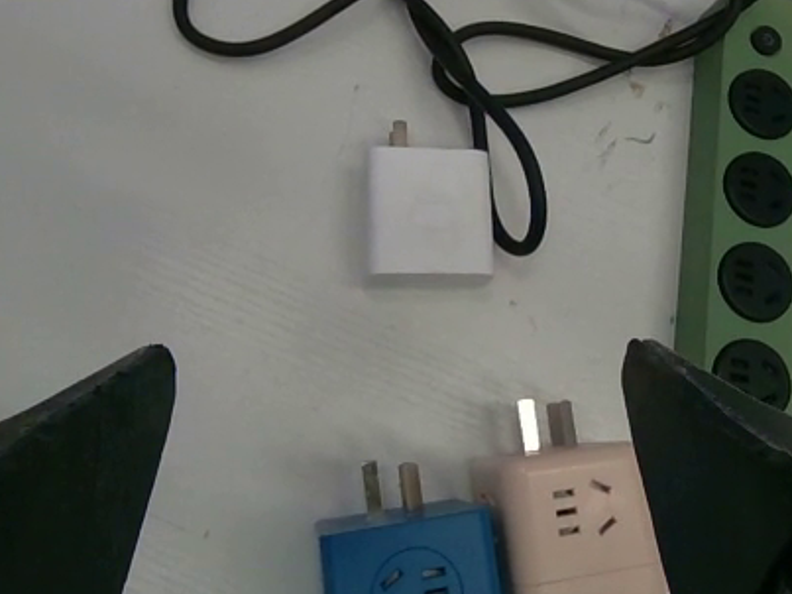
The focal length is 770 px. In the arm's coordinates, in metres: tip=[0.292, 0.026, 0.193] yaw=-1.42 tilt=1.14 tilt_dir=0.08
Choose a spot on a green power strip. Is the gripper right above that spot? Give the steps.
Green power strip: pixel (743, 225)
Going straight down, the gripper lands at: (345, 413)
Offset right in the picture ~ 0.174 m
Offset up in the picture ~ 0.083 m
Picture right, in the arm's axes = (cos(yaw), sin(yaw)) = (cos(-1.42), sin(-1.42)) = (0.150, -0.989)
Picture up, in the arm's axes = (-sin(yaw), cos(yaw)) = (0.989, 0.150)
Move = offset right * picture right + offset up * picture up = 0.174 * (0.150, -0.989) + 0.083 * (0.989, 0.150) = (0.108, -0.160) m
Goal = tip + move = (0.292, 0.026) + (0.108, -0.160) = (0.400, -0.134) m
Length of the move = sqrt(0.108**2 + (-0.160)**2) = 0.193 m
Lined up (within 0.02 m)? 0.193 >= 0.02, so no
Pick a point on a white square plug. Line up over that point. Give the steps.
White square plug: pixel (431, 217)
Going straight down, the gripper lands at: (345, 413)
Offset right in the picture ~ 0.031 m
Offset up in the picture ~ 0.078 m
Picture right, in the arm's axes = (cos(yaw), sin(yaw)) = (cos(-1.42), sin(-1.42)) = (0.150, -0.989)
Picture up, in the arm's axes = (-sin(yaw), cos(yaw)) = (0.989, 0.150)
Move = offset right * picture right + offset up * picture up = 0.031 * (0.150, -0.989) + 0.078 * (0.989, 0.150) = (0.082, -0.019) m
Goal = tip + move = (0.292, 0.026) + (0.082, -0.019) = (0.374, 0.007) m
Length of the move = sqrt(0.082**2 + (-0.019)**2) = 0.084 m
Lined up before moving (within 0.02 m)? 0.084 >= 0.02, so no
